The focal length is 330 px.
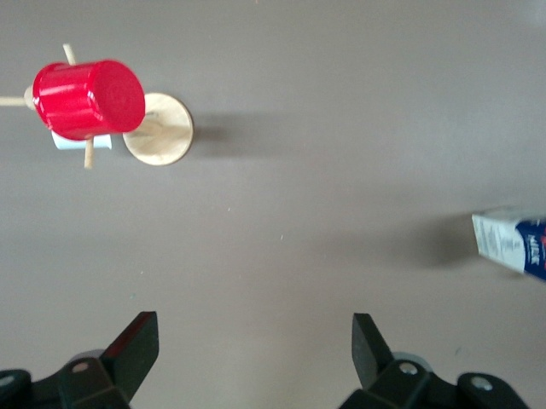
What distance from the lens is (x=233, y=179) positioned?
590mm

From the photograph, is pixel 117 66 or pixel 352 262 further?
pixel 352 262

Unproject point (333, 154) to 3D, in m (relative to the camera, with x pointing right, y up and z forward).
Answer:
(0.100, 0.093, 0.577)

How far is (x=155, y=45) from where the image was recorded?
564 mm

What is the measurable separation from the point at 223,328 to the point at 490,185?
21.59 inches

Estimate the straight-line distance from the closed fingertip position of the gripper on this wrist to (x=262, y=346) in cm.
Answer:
50.8

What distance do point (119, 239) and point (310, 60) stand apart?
0.47 meters

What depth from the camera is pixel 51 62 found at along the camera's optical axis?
574mm

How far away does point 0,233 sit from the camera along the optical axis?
0.62 metres

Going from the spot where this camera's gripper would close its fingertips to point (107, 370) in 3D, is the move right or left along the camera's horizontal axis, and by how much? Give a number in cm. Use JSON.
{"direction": "left", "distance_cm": 4.8}

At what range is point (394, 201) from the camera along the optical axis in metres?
0.58

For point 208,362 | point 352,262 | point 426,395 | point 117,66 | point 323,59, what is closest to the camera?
point 426,395

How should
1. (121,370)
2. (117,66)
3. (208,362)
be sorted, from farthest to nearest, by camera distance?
(208,362) > (117,66) > (121,370)

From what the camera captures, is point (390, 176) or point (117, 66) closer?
point (117, 66)

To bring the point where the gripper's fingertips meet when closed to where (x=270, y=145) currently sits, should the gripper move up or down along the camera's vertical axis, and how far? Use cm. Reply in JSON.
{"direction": "up", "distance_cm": 17.2}

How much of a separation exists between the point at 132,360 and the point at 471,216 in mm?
608

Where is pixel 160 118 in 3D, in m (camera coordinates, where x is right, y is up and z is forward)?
(-0.199, 0.156, 0.570)

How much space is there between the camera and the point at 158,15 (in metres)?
0.56

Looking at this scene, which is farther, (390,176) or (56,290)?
(56,290)

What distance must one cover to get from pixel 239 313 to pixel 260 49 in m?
0.47

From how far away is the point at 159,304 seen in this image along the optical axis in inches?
24.73

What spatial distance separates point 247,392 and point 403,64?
66.8 centimetres

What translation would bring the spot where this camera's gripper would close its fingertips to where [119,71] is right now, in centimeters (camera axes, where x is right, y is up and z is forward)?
(-13.3, 18.8, 13.6)

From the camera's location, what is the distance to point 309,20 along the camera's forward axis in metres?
0.55

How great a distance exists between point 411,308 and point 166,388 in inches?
19.68

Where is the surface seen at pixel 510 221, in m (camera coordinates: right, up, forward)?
(0.362, -0.020, 0.505)

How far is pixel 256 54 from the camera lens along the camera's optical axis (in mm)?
559
